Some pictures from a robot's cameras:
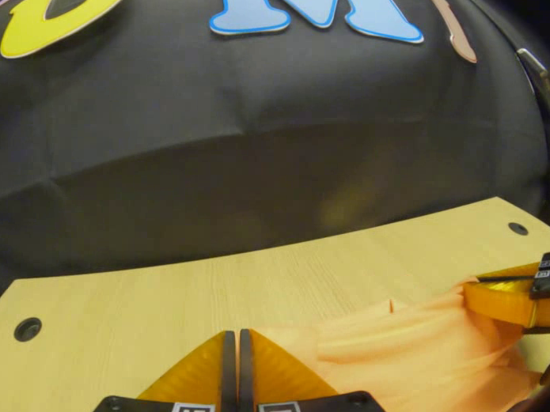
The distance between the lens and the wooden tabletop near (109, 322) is 217 mm.
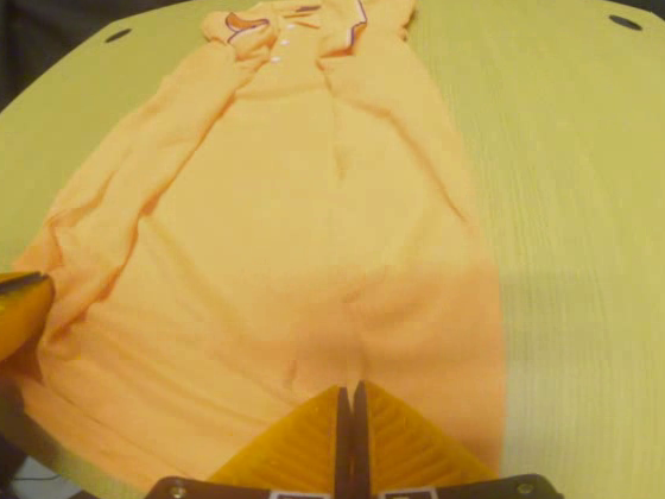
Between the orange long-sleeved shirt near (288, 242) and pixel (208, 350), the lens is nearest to pixel (208, 350).
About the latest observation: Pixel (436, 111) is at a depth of 224 mm.
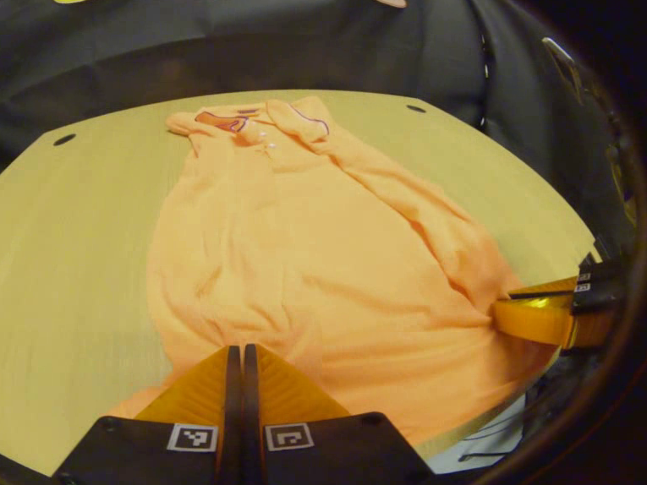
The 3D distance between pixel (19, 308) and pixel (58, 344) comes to 73 mm.
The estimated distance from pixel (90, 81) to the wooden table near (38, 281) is 664 mm.
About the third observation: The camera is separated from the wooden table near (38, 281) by 140 mm.
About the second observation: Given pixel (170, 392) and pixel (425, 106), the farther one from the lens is pixel (425, 106).
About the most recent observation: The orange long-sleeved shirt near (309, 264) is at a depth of 211 mm.
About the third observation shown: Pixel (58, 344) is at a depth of 113 mm.
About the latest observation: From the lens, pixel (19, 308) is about 114 mm away.
